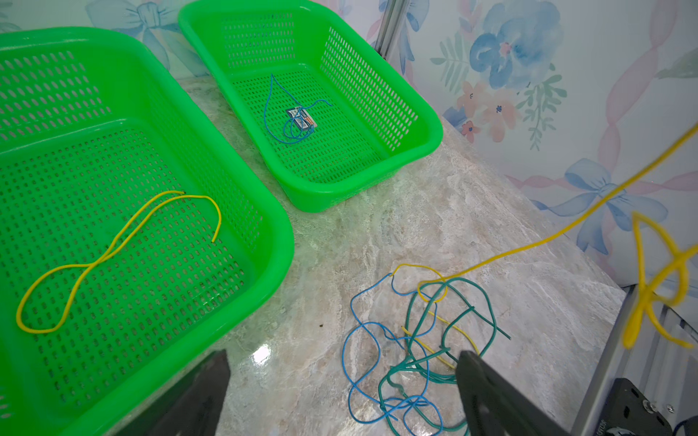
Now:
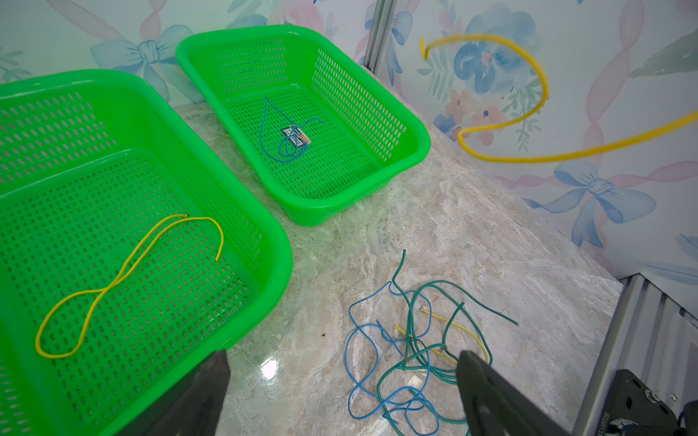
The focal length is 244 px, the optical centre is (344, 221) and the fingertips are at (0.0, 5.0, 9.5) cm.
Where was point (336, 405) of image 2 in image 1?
[331, 398]
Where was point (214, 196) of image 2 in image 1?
[213, 174]
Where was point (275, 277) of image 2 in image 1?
[274, 263]
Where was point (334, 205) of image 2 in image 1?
[339, 191]
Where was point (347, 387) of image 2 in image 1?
[344, 381]
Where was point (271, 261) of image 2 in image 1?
[271, 246]
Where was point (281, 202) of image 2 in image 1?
[283, 185]
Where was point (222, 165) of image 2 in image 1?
[224, 141]
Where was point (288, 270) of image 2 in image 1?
[289, 257]
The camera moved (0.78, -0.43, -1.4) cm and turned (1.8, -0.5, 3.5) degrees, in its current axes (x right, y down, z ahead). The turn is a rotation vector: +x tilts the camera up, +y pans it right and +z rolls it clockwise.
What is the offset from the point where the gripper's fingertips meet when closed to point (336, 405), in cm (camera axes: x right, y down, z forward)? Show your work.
Same point in image 1: (331, 398)
Lens distortion: small
Without the rotation = (331, 398) rotated by (-1.8, 0.5, -3.5) degrees = (344, 410)
Disparity in x = 344 - 336 = 8 px, too small to triangulate
Depth by eye ≈ 25.6 cm
Right of the camera ≈ -0.8 cm
Down from the camera ≈ 18.1 cm
Offset = (right, down, depth) - fingertips = (-0.8, 18.1, 25.6) - (0.0, 5.0, 9.5) = (-0.8, 13.1, 16.1) cm
Between the fingers? no
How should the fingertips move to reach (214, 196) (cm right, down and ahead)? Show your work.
Same point in image 1: (213, 174)
Lens distortion: small
Without the rotation = (213, 174) rotated by (-1.8, 0.5, -3.5) degrees = (214, 190)
Disparity in y = 190 - 196 = -6 px, too small to triangulate
Depth by eye ≈ 28.9 cm
Right of the camera ≈ -15.3 cm
Down from the camera ≈ -2.8 cm
Offset = (right, down, depth) - fingertips = (-15.3, -2.8, 28.9) - (0.0, 5.0, 9.5) = (-15.3, -7.8, 19.4) cm
Between the fingers? no
